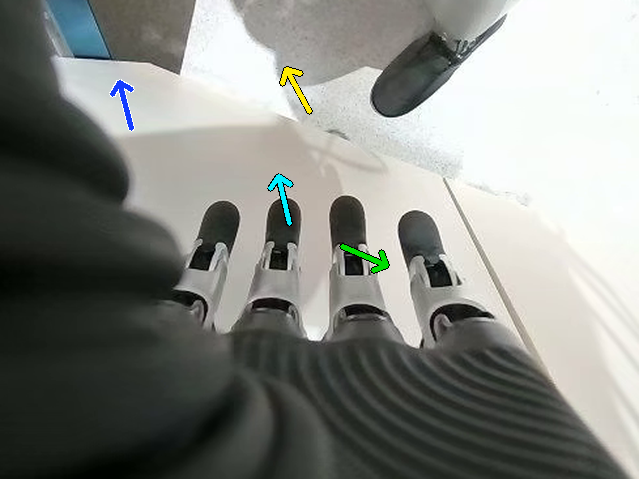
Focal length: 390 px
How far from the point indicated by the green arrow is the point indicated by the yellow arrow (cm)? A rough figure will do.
40 cm
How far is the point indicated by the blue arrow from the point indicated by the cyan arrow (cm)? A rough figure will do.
20 cm
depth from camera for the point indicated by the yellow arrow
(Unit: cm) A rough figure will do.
53 cm
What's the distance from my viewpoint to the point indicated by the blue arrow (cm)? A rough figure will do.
35 cm
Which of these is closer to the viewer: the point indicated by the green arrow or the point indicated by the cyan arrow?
the point indicated by the green arrow
